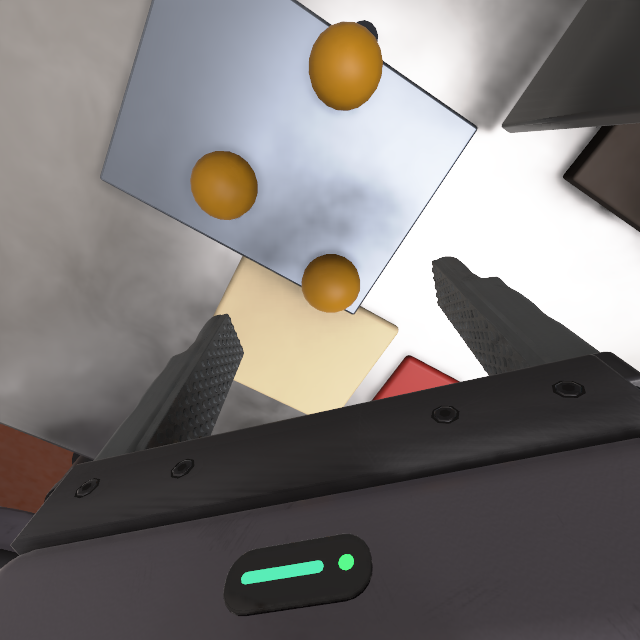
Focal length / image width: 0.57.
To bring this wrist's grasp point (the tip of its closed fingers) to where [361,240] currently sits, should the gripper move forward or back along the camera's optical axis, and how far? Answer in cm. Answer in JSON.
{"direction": "forward", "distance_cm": 3.8}

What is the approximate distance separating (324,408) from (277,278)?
11.0 centimetres

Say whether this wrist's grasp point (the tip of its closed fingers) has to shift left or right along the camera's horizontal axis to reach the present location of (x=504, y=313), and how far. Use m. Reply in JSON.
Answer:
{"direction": "right", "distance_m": 0.049}

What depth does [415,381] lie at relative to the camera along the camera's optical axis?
280 millimetres

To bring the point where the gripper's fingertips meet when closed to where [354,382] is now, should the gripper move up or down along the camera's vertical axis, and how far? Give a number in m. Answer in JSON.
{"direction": "down", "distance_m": 0.052}

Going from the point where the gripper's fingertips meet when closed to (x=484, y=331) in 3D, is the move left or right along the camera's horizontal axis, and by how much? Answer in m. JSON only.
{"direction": "right", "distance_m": 0.046}

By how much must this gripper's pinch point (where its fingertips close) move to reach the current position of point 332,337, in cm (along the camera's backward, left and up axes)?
(-8.1, -0.3, -1.8)

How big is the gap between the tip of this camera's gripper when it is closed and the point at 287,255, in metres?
0.06

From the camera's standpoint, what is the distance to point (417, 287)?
0.26 m

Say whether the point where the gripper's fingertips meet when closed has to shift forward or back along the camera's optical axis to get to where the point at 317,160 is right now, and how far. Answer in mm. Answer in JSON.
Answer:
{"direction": "forward", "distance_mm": 20}

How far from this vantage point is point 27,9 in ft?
0.65

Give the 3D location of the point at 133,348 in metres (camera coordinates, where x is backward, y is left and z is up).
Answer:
(-0.284, 0.141, -0.022)

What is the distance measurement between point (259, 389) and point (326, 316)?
80mm

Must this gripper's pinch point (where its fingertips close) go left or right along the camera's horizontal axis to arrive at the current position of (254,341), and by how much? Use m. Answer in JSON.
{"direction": "left", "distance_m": 0.053}

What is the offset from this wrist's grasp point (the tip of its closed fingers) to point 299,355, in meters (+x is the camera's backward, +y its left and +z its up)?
(-0.088, 0.021, -0.031)

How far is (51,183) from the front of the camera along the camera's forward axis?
0.23 meters

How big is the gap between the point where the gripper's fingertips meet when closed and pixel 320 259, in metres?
0.05

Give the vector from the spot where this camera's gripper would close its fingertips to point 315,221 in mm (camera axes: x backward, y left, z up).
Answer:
(-34, 9, 52)

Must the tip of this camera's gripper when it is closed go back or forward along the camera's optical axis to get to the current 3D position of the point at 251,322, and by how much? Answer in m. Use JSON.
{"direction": "forward", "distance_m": 0.078}

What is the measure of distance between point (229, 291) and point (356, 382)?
11.4cm
